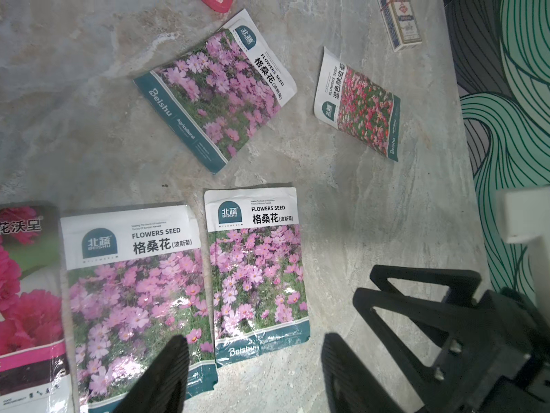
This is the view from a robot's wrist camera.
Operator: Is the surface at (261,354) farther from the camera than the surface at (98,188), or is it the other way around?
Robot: The farther one is the surface at (261,354).
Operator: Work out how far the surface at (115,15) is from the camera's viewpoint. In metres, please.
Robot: It's roughly 0.219 meters from the lens.
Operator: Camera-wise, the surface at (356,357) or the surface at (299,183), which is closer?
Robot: The closer one is the surface at (356,357).
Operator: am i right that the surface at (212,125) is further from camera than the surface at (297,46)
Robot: no
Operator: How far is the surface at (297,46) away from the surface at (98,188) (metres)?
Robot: My estimate is 0.298 meters.
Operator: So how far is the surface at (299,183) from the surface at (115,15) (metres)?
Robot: Roughly 0.256 meters.
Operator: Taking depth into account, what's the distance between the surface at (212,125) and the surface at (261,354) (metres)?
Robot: approx 0.245 meters
